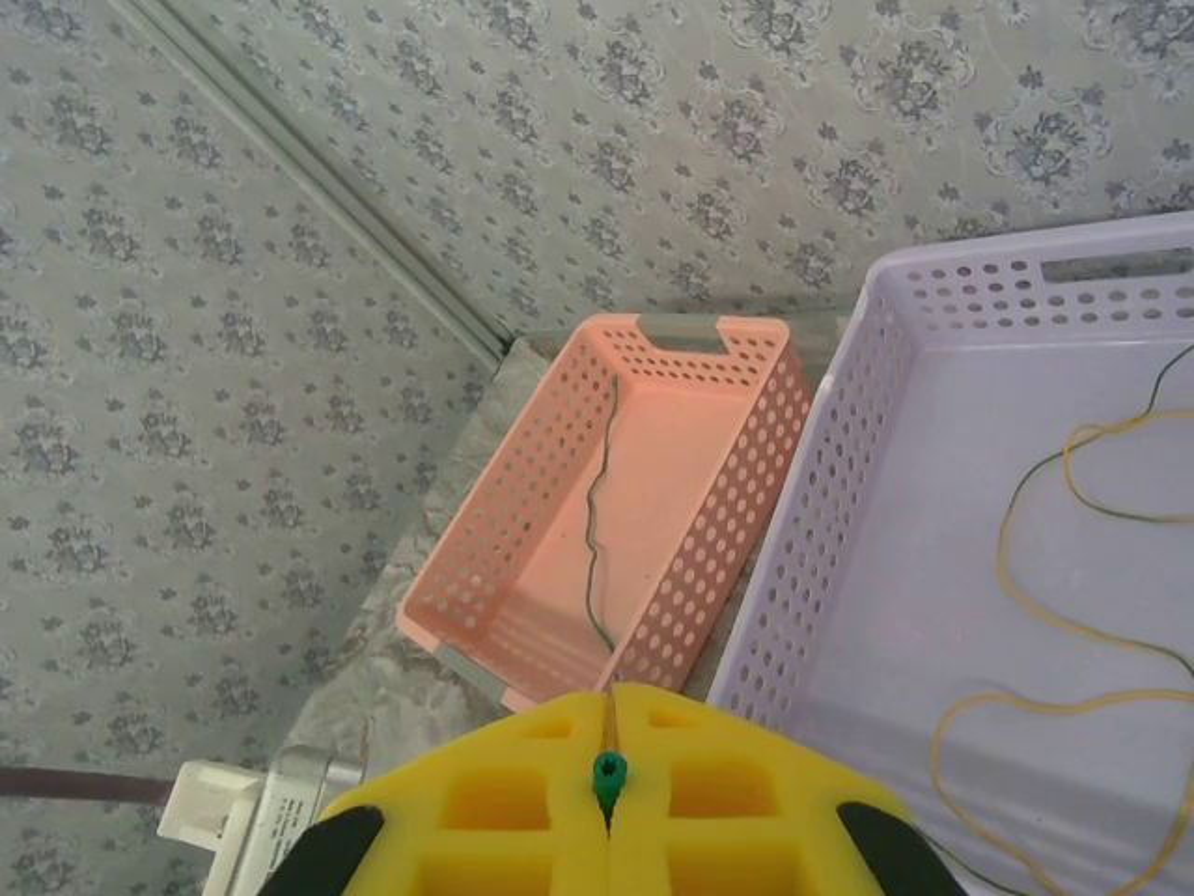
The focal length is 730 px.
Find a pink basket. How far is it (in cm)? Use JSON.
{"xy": [737, 486], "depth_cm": 46.0}
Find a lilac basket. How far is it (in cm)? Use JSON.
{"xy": [821, 523], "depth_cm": 41.8}
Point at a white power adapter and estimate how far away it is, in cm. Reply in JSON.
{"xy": [262, 803], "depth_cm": 18.2}
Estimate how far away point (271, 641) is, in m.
0.724
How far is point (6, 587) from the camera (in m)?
0.569
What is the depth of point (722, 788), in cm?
7.3
